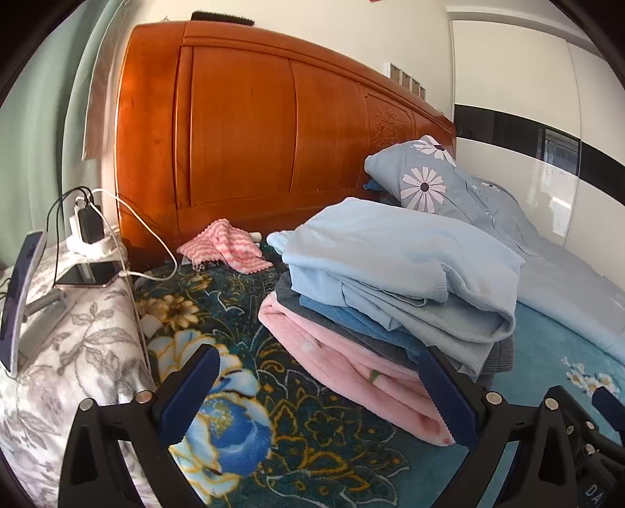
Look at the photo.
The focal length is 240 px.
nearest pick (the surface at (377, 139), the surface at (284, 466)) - the surface at (284, 466)
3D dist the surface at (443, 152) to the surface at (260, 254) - 71.4 centimetres
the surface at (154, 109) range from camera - 30.9 centimetres
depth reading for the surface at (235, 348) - 27.7 centimetres
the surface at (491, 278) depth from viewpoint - 17.3 centimetres
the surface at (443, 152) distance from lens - 68.0 centimetres
